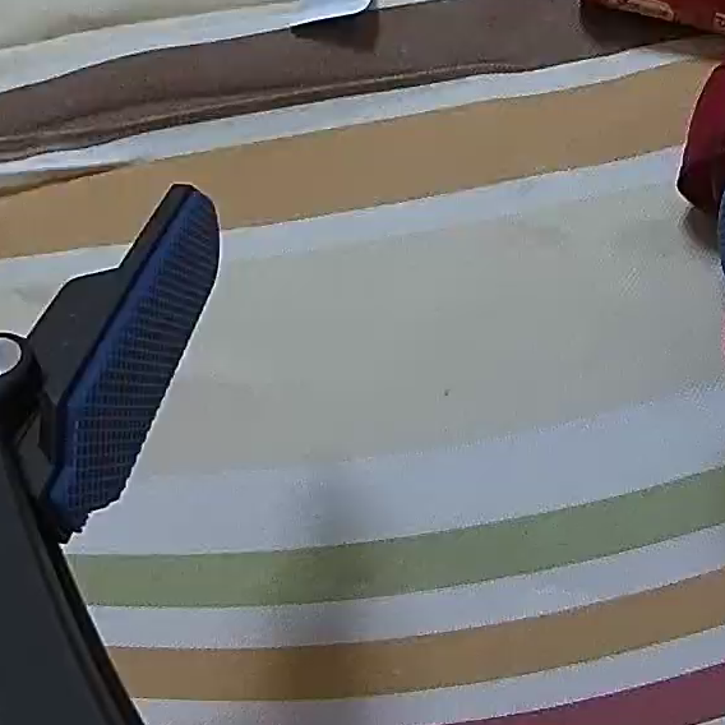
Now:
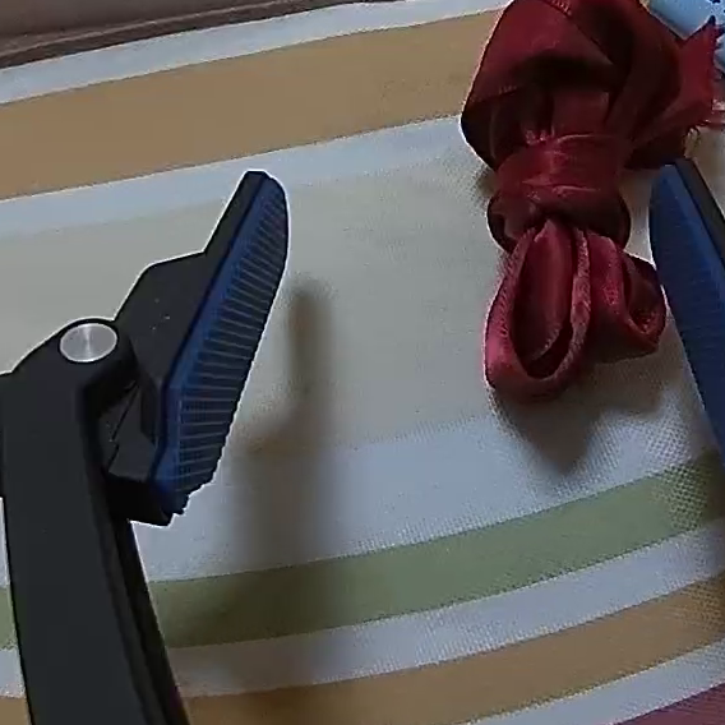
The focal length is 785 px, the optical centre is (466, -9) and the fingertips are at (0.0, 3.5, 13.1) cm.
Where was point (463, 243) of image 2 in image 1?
[571, 279]
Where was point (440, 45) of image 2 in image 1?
[564, 110]
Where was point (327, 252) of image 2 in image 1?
[448, 285]
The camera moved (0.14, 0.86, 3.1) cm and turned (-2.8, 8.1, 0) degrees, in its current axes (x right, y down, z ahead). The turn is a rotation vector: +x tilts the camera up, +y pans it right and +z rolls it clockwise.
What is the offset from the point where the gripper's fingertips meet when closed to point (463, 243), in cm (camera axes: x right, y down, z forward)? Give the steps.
Match in image 1: (571, 279)
Lens distortion: too large to triangulate
Depth by eye ≈ 13.4 cm
Right of the camera ≈ -0.1 cm
Down from the camera ≈ 4.5 cm
From the fingertips = (right, down, depth) − fingertips = (-0.1, 4.5, 13.4) − (0.0, 3.5, 13.1) = (-0.1, 1.0, 0.3) cm
Between the fingers? maybe
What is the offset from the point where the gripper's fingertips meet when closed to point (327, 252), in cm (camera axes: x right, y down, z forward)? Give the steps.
Match in image 1: (448, 285)
Lens distortion: too large to triangulate
Depth by eye ≈ 13.2 cm
Right of the camera ≈ -2.5 cm
Down from the camera ≈ 4.6 cm
From the fingertips = (right, down, depth) − fingertips = (-2.5, 4.6, 13.2) − (0.0, 3.5, 13.1) = (-2.5, 1.1, 0.1) cm
Between the fingers? maybe
